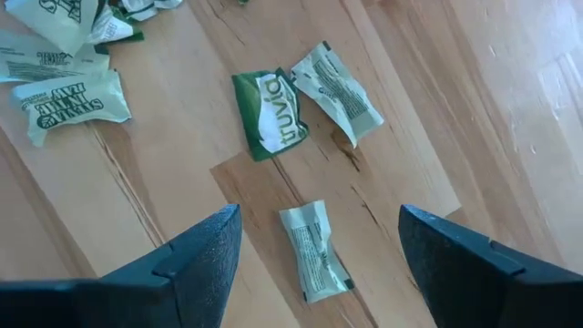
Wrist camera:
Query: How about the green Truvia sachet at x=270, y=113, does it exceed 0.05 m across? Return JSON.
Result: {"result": false}
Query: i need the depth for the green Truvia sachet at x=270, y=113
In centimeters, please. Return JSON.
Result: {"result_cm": 17.5}
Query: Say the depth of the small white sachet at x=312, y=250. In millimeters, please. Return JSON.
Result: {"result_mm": 183}
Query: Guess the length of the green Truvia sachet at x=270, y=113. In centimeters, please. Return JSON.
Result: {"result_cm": 4.9}
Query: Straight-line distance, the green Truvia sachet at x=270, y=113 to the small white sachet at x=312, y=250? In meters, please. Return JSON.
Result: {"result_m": 0.087}
